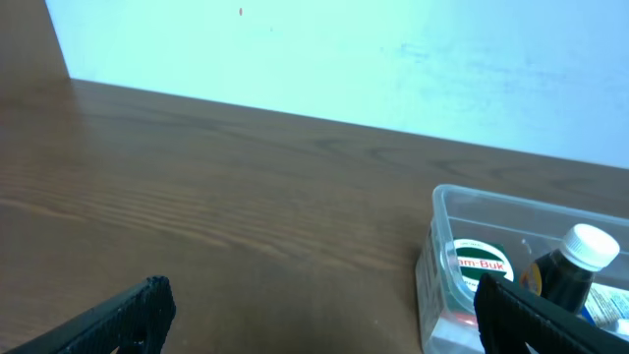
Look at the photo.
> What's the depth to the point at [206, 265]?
Approx. 31.3 cm
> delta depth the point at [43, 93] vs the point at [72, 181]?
Approx. 18.3 cm
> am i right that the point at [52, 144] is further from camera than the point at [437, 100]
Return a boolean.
False
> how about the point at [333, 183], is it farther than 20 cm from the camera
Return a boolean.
True
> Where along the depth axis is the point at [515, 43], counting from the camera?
Approx. 49.8 cm
